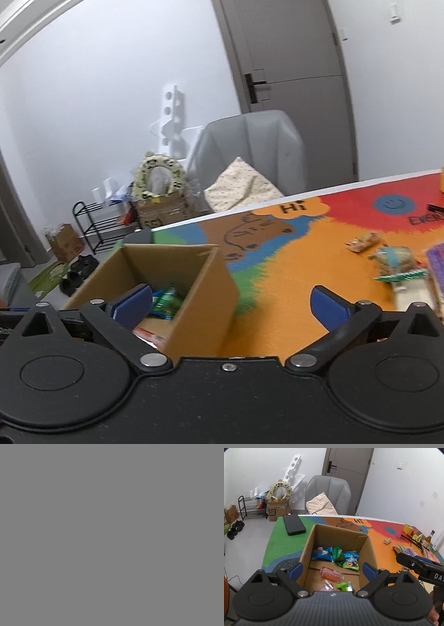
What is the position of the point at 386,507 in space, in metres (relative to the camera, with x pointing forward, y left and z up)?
(1.326, -0.794, 0.486)

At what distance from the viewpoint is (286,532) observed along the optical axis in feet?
1.255

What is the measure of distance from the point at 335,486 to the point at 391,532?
0.765 m

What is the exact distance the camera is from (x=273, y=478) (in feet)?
4.529

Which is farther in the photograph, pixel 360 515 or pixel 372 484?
pixel 360 515

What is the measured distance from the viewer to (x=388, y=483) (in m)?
1.209

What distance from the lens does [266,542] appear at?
4.133ft

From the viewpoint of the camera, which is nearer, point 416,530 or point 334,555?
point 334,555

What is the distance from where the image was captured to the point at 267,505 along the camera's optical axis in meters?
1.400

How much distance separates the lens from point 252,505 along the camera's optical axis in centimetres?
153.2

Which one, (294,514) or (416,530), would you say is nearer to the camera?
(294,514)

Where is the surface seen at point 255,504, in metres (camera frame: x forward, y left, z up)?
(1.553, 1.561, 0.708)

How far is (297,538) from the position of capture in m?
0.370

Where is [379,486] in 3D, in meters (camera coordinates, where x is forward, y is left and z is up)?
(1.423, -0.775, 0.904)

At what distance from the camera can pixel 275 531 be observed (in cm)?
37.9

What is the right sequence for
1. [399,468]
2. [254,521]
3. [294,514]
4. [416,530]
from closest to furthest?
[294,514] → [416,530] → [399,468] → [254,521]

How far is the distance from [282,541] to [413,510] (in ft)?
4.173

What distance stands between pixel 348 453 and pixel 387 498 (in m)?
1.118

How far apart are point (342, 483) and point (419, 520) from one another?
0.939 meters

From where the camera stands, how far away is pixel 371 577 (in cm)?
10.9

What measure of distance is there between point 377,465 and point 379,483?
1.270 ft

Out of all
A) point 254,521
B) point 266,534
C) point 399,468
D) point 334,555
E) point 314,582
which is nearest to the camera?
point 314,582

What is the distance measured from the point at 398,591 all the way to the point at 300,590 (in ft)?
0.229
